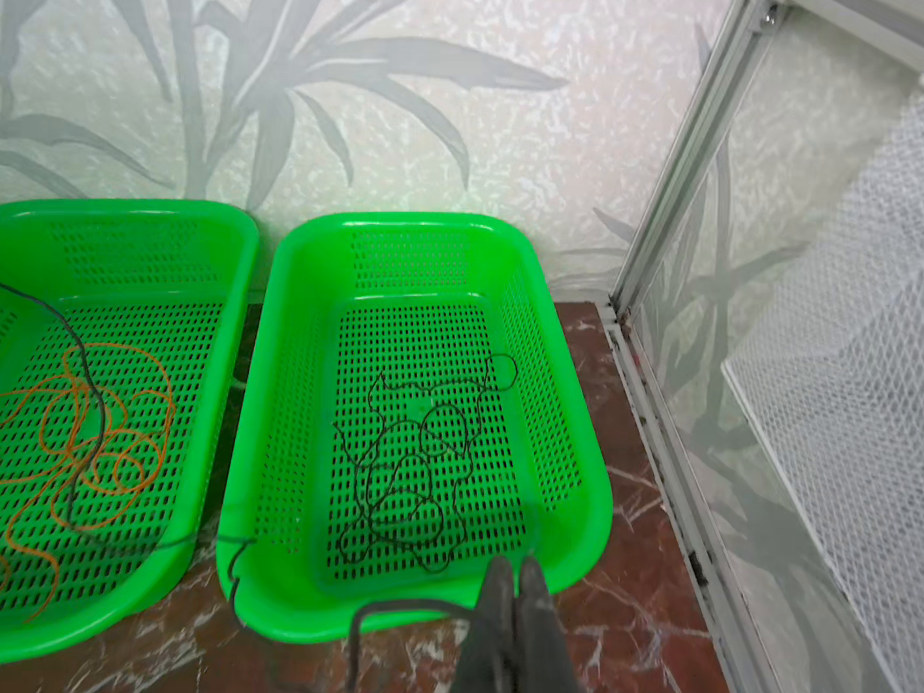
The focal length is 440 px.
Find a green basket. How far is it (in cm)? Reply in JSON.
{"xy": [408, 302], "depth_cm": 54.1}
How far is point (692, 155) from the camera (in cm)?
46.8
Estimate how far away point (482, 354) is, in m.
0.507
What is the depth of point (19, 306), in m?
0.440
